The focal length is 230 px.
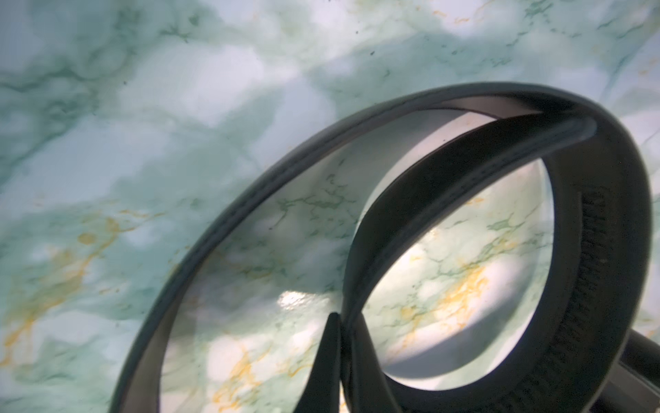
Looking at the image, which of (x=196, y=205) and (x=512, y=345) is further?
(x=512, y=345)

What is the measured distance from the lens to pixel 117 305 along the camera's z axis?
91mm

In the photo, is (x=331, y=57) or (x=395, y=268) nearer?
(x=331, y=57)

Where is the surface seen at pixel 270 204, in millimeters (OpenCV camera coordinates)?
(-29, 4, 94)

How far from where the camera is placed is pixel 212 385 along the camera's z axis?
0.11m

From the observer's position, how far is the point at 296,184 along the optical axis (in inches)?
3.71

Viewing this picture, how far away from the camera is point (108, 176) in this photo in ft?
0.27

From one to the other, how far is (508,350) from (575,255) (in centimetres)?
6.9

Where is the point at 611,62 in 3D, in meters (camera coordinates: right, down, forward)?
(0.130, -0.059, 0.111)

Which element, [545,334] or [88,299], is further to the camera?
[545,334]

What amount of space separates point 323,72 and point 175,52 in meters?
0.05

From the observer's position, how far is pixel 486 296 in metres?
0.13

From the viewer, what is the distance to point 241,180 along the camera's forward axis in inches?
3.53

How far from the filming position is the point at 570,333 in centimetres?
11.1

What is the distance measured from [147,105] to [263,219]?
0.05m

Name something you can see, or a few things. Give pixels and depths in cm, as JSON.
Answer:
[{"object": "loose belt", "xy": [607, 221], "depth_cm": 10.1}]

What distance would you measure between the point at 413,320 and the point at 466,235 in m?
0.05

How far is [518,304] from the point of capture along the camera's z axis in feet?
0.44
